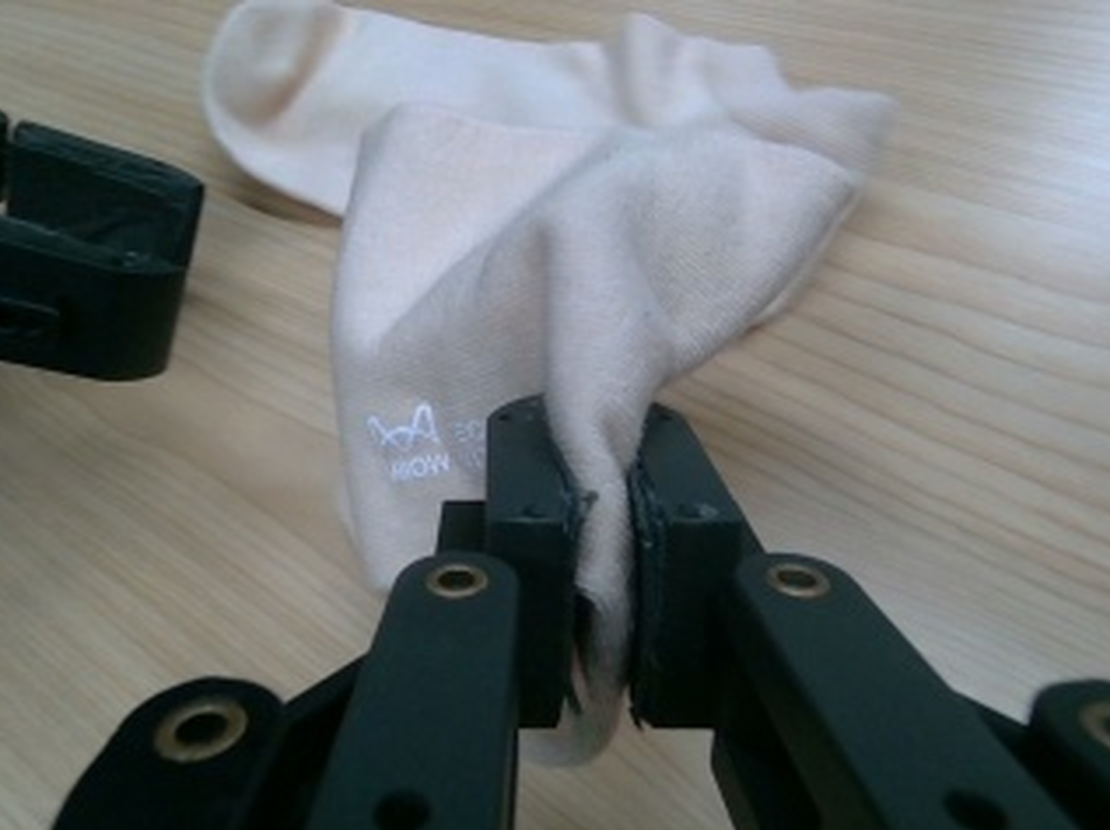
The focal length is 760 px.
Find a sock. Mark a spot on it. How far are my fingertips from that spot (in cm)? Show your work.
Where the fingertips would meet: pixel (580, 464), depth ≈ 11.2 cm
Sock: pixel (316, 61), depth ≈ 22.4 cm
Forward = object depth - fingertip depth = 22.4 - 11.2 = 11.2 cm
Right of the fingertips ≈ -6.9 cm
Down from the fingertips ≈ -11.2 cm
Straight-line distance = √(forward² + right² + down²) = √(11.2² + (-6.9)² + (-11.2)²) = 17.3 cm
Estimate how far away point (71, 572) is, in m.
0.158
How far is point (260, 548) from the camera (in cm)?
15.4
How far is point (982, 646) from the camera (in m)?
0.123
